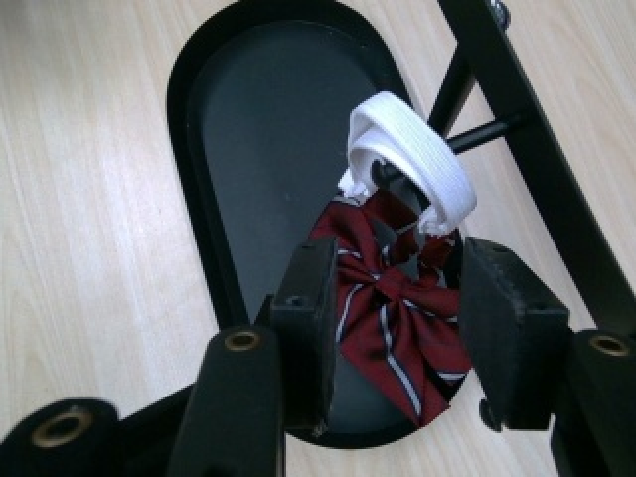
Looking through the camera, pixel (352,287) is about 10.4in away.
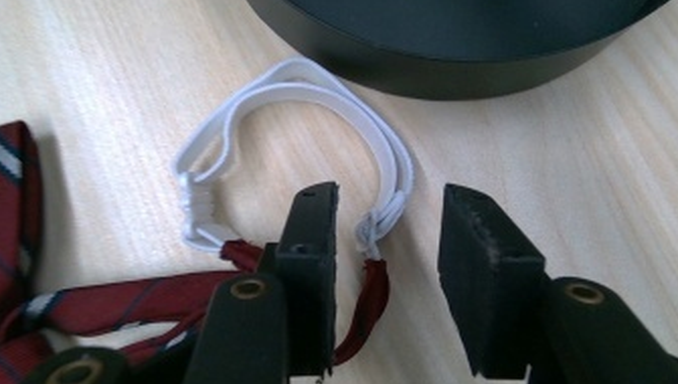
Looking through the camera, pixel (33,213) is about 4.8in away.
